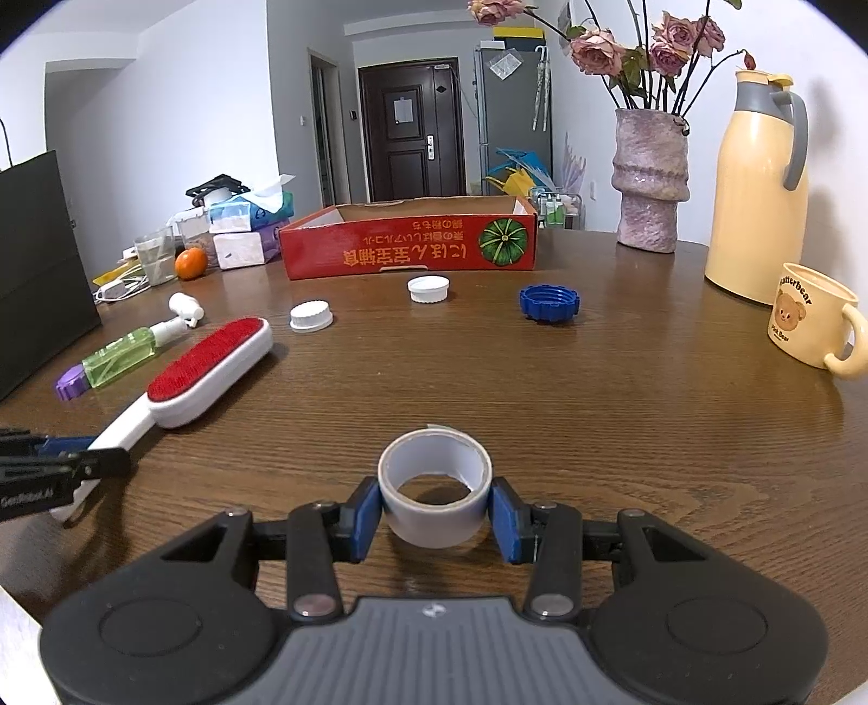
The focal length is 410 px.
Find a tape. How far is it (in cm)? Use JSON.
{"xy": [435, 449], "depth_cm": 15.5}
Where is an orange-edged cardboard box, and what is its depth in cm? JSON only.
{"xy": [462, 231], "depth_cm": 45.7}
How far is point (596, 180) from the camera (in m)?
1.658
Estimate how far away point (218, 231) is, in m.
0.601
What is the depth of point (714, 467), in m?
0.186
